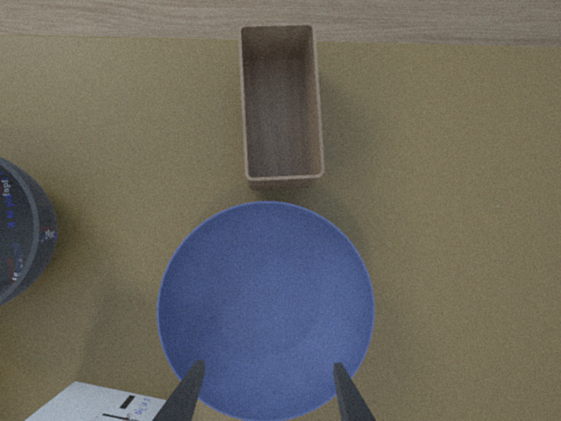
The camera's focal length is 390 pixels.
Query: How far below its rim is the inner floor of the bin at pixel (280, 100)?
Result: approximately 6.0 cm
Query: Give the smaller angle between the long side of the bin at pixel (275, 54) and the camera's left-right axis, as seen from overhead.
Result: approximately 87 deg
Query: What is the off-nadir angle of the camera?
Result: approximately 5 deg
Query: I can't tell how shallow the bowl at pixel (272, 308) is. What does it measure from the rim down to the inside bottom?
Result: approximately 4.6 cm
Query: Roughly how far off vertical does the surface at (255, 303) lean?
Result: approximately 90 deg
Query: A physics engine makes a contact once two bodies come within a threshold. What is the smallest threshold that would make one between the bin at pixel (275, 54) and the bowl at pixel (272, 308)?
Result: approximately 1.5 cm
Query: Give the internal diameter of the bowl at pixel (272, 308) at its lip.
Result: approximately 16.6 cm
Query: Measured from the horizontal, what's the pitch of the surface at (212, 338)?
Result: approximately 28 deg
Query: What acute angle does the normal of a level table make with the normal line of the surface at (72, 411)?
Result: approximately 90 deg
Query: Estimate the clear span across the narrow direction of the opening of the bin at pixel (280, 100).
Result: approximately 5.7 cm
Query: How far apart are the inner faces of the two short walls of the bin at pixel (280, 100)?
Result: approximately 12.0 cm
